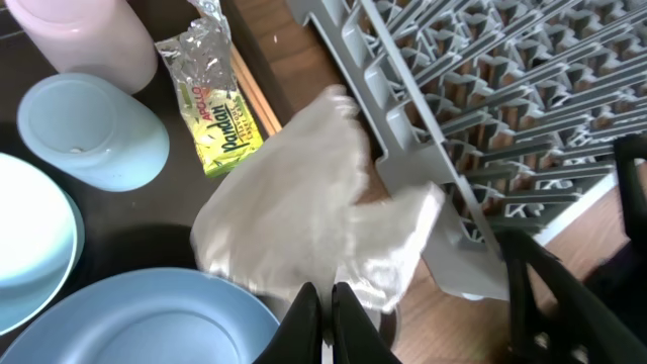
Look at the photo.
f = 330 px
Point (436, 326) or point (227, 88): which one is nearer the camera? point (227, 88)
What's the camera's distance to point (3, 260)? In cm, please. Digits only. 23.9
What depth does the camera see point (135, 232) at? In cm, please. Digits only. 26.8
